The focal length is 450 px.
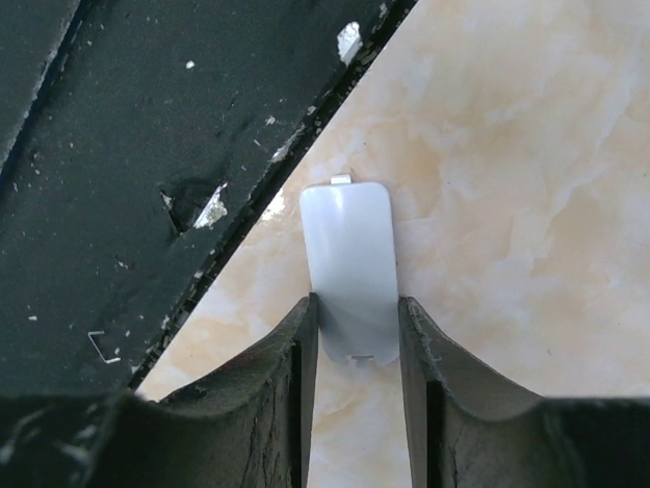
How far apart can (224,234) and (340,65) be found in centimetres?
6.1

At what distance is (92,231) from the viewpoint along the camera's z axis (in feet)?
0.477

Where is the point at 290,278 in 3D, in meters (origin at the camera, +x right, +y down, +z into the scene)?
(-0.011, 0.011, 0.149)

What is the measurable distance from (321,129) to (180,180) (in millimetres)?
44

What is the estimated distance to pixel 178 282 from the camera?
0.495ft

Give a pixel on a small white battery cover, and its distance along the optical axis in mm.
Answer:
[347,245], 139 mm

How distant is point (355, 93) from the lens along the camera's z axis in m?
0.125

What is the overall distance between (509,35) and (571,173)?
44 millimetres

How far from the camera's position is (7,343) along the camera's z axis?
0.164 m

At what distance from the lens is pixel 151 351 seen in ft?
0.536

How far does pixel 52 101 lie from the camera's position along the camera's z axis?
5.13 inches

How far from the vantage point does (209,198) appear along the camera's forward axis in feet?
0.456

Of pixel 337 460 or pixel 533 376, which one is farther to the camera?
pixel 337 460

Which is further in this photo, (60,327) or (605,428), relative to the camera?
(60,327)

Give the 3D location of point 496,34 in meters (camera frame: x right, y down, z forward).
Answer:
(0.046, -0.056, 0.116)

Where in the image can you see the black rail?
(86,151)

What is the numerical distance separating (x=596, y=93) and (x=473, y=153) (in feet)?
0.123

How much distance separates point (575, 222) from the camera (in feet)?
0.437

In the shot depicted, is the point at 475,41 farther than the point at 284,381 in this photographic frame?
Yes
